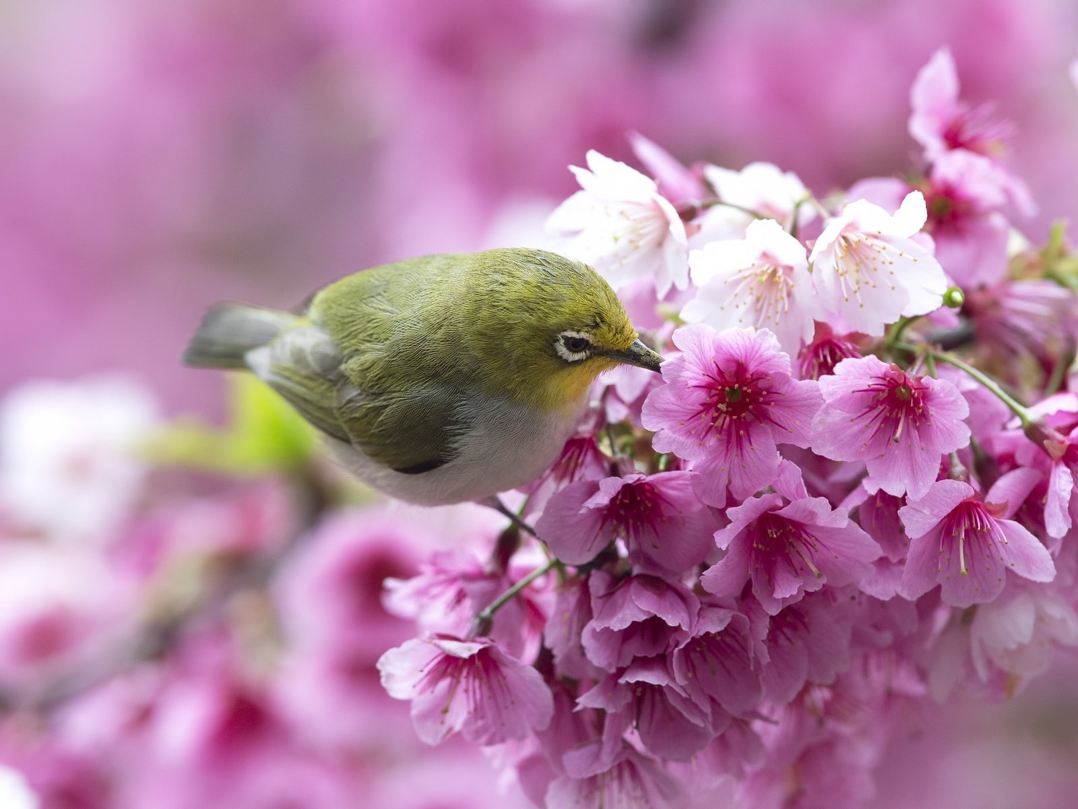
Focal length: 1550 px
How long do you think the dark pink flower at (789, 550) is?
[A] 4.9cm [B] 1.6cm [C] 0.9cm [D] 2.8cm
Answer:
[D] 2.8cm
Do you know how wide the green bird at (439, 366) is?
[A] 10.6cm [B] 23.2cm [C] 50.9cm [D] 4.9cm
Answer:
[D] 4.9cm
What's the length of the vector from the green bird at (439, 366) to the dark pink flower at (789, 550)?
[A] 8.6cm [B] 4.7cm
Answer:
[A] 8.6cm
